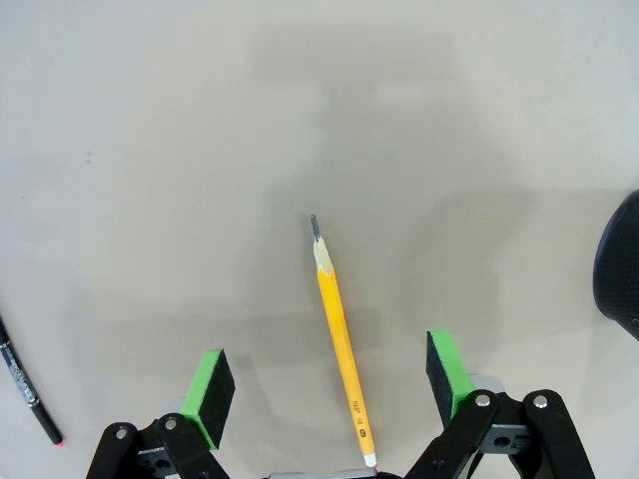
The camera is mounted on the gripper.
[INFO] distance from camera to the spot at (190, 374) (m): 0.179
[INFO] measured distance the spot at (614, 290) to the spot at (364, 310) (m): 0.133
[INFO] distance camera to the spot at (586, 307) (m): 0.161
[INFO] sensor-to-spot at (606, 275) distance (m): 0.146
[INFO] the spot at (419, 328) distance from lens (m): 0.166
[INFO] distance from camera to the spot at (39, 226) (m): 0.154
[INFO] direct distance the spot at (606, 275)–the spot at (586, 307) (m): 0.024
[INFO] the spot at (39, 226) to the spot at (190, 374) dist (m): 0.117
